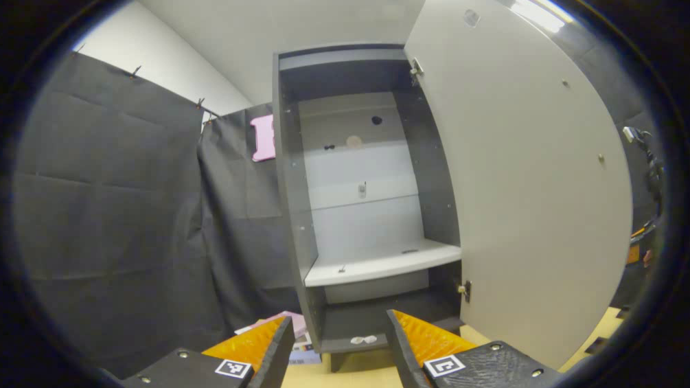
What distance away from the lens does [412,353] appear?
0.082 metres

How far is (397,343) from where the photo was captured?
9.9cm

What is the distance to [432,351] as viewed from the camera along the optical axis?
0.261ft

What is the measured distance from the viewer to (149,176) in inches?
27.31

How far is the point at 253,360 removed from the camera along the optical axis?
72 millimetres

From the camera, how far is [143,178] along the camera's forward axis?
0.672 m

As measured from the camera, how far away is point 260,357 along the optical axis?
7.7cm

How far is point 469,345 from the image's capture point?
7.6cm

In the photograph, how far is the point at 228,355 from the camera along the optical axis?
0.072m
